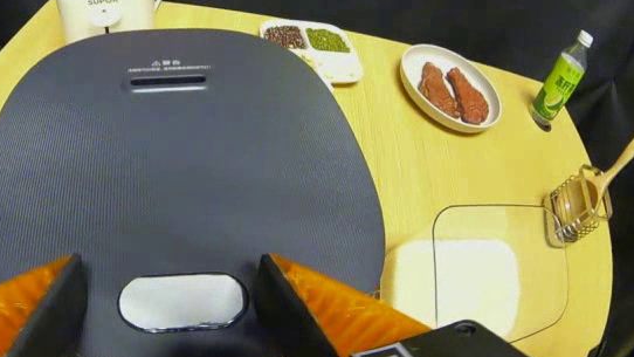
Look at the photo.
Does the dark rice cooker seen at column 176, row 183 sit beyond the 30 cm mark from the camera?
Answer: no
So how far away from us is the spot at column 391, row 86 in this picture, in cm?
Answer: about 52.8 cm
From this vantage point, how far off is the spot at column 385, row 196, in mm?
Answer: about 412 mm
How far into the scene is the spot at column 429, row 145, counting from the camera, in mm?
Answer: about 479 mm
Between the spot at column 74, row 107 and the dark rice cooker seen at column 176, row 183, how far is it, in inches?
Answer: about 2.8 in
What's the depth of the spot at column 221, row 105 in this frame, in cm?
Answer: about 18.4 cm
